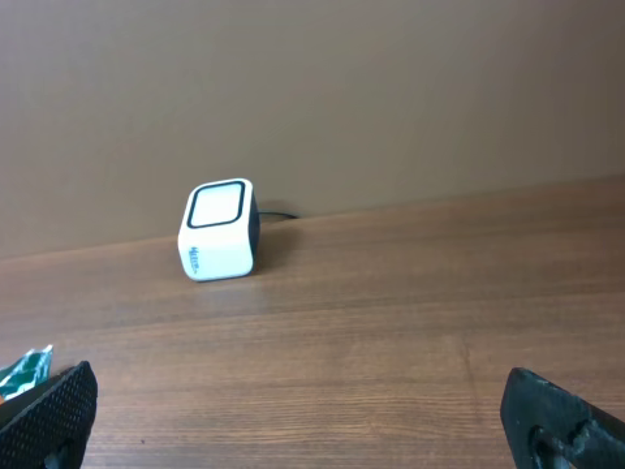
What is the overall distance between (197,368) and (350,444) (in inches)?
6.38

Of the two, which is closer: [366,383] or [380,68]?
[366,383]

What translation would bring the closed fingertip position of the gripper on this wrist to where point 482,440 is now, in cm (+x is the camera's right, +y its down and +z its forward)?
(11.2, 9.8, 17.7)

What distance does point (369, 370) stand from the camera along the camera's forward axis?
0.34m

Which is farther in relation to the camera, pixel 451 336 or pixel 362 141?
pixel 362 141

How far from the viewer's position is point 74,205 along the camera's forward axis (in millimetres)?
659

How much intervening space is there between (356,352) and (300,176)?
309 mm

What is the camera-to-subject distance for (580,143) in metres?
0.55

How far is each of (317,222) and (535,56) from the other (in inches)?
13.45

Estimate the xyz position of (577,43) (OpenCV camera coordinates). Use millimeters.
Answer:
(310, -224, 499)

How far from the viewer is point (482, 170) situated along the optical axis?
57.9 centimetres

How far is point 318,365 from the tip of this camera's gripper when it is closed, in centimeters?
27.3

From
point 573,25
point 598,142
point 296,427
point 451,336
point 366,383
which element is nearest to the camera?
point 296,427

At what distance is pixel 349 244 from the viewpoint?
535mm

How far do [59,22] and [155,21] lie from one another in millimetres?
132

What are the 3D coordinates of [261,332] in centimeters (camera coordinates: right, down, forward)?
(-5.0, 9.6, 41.0)

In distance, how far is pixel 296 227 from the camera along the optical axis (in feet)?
1.99

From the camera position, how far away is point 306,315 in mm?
421

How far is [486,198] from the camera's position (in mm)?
579

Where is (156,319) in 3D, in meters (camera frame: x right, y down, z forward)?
(-0.172, 0.094, 0.461)

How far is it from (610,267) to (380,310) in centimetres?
21.9

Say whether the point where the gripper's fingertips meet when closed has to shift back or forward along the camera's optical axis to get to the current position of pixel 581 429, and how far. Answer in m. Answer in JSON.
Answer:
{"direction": "back", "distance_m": 0.024}

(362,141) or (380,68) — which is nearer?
(380,68)

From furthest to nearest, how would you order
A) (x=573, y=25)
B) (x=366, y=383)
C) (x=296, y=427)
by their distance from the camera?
(x=573, y=25)
(x=366, y=383)
(x=296, y=427)

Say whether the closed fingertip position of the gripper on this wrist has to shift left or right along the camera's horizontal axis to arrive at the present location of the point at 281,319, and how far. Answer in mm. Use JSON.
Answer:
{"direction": "left", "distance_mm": 28}

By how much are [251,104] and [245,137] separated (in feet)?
0.15

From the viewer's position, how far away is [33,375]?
38.1 centimetres
